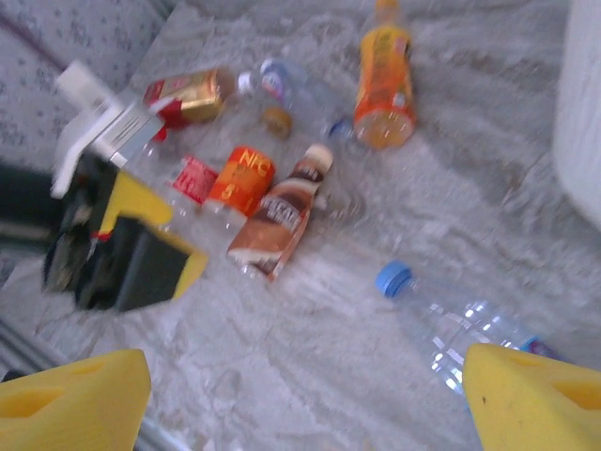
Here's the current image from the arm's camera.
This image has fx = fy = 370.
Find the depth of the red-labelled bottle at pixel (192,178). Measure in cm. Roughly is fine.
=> Around 45 cm.
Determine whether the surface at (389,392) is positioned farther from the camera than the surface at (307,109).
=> Nope.
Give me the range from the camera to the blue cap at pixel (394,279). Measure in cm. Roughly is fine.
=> Around 31 cm.
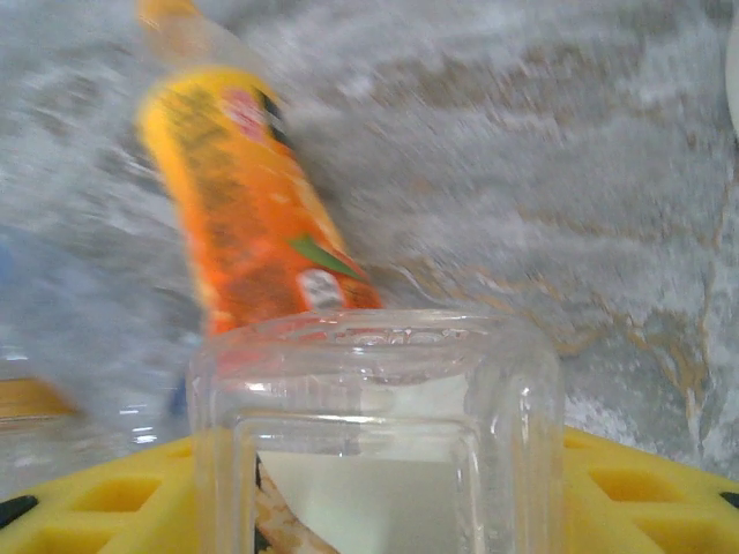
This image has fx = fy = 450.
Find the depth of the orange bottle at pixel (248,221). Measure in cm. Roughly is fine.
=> Around 16 cm.
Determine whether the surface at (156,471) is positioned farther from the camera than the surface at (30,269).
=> Nope.
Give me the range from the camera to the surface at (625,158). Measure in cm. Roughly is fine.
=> Around 18 cm.
